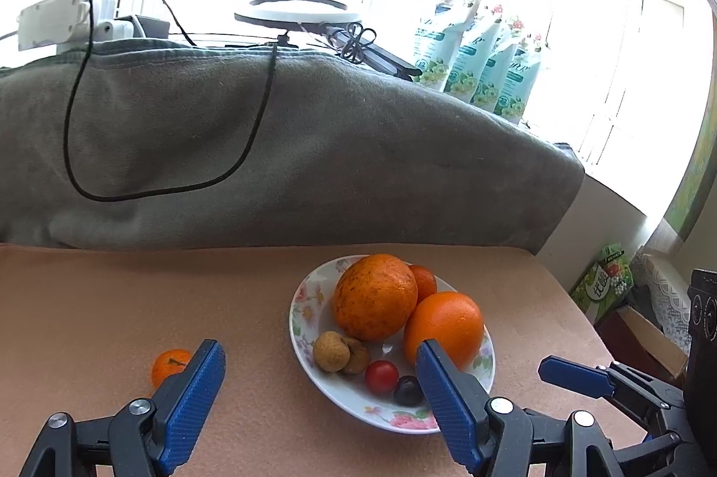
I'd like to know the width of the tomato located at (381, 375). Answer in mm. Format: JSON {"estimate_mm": 25}
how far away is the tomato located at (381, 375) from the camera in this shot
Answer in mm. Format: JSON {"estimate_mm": 210}
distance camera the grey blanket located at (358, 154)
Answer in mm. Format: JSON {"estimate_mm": 249}
